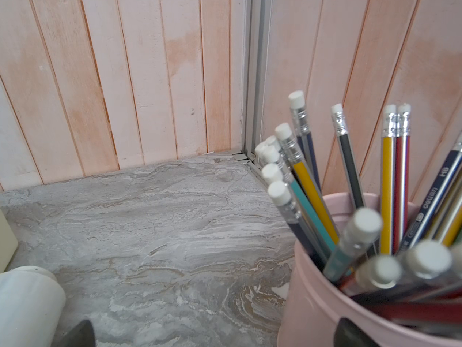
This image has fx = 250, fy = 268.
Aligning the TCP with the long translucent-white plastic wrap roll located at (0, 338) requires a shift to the left.
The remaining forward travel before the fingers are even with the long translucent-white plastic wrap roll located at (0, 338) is 5 cm.
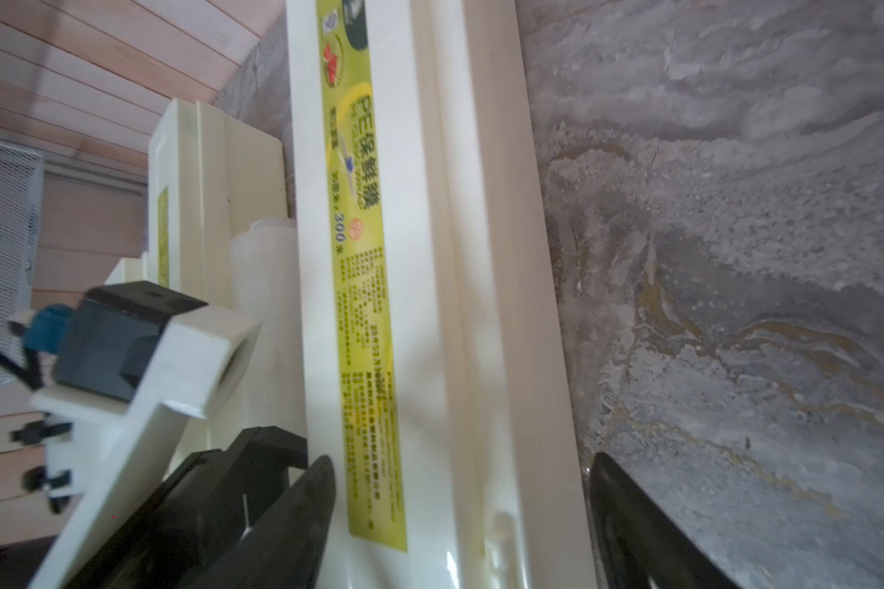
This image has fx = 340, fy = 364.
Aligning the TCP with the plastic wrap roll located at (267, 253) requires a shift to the left.
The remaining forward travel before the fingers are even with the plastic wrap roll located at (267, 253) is 16 cm.
